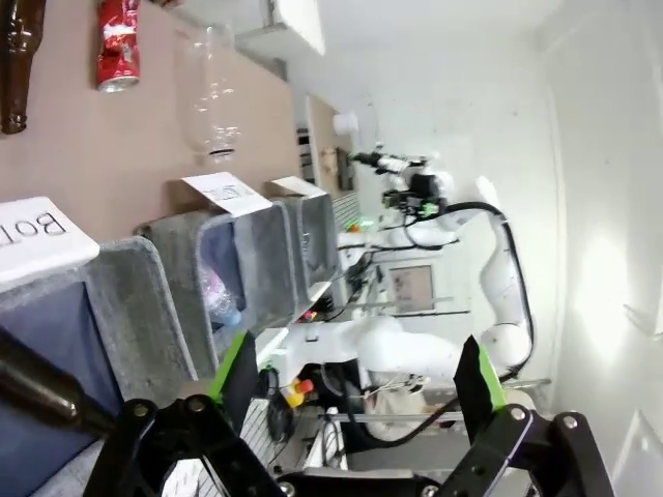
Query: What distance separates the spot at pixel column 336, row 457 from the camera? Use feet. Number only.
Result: 4.2
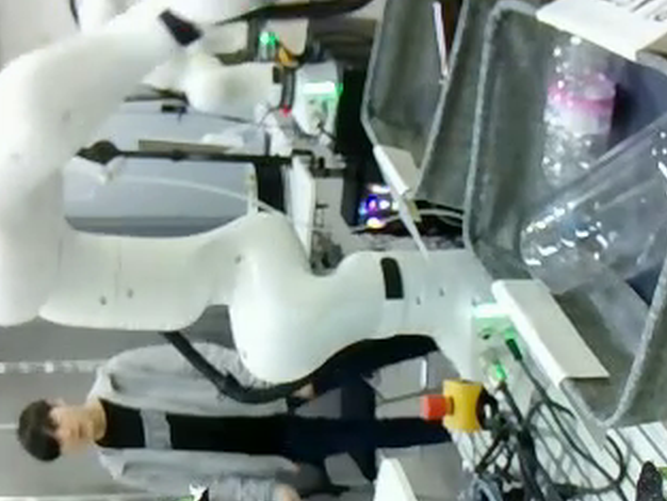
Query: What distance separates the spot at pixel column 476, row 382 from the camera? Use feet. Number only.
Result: 3.6
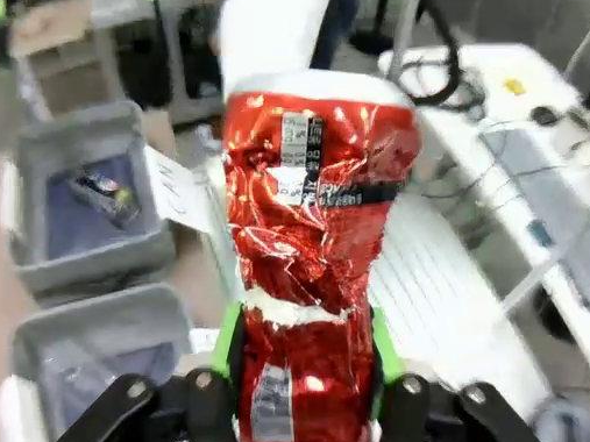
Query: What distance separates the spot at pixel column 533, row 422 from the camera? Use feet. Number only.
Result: 1.9
